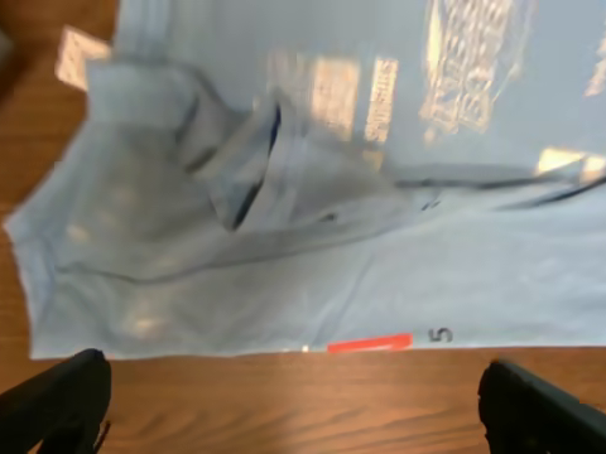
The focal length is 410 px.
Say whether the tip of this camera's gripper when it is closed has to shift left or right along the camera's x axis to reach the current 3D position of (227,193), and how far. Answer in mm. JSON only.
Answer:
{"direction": "left", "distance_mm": 42}

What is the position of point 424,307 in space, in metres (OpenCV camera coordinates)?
(0.080, 0.053, 0.271)

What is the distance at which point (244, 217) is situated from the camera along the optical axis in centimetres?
24.7

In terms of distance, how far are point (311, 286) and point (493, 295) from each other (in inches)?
4.72

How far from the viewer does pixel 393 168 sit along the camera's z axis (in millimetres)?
240

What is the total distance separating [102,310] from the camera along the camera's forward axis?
0.872ft

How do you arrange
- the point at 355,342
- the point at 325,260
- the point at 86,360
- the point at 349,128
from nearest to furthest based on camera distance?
the point at 86,360 < the point at 349,128 < the point at 325,260 < the point at 355,342

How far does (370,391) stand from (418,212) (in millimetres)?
137

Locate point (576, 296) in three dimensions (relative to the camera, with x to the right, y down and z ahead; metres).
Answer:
(0.181, 0.046, 0.272)

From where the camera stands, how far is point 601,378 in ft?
0.975

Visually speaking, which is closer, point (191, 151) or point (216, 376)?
point (191, 151)

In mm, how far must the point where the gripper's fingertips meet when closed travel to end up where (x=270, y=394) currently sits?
217

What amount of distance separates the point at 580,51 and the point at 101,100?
26.0 centimetres

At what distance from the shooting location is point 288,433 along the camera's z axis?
306mm

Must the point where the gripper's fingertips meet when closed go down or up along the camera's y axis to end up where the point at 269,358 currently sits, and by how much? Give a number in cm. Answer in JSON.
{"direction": "down", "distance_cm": 5.7}

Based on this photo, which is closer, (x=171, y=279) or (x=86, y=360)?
(x=86, y=360)

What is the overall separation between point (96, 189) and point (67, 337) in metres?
0.109

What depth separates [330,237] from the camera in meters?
0.253

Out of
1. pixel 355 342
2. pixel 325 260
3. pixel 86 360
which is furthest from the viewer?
pixel 355 342

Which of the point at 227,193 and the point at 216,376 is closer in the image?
the point at 227,193

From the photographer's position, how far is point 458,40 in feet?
0.713

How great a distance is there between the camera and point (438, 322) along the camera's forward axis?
0.904ft

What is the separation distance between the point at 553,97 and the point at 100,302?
0.981 feet

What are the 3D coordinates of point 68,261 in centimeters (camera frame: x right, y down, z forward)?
(-14.7, 2.2, 25.4)

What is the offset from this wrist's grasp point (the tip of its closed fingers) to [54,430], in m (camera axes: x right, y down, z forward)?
(-0.044, 0.004, -0.020)

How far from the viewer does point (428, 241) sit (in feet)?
0.839

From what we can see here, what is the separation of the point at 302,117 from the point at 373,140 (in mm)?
42
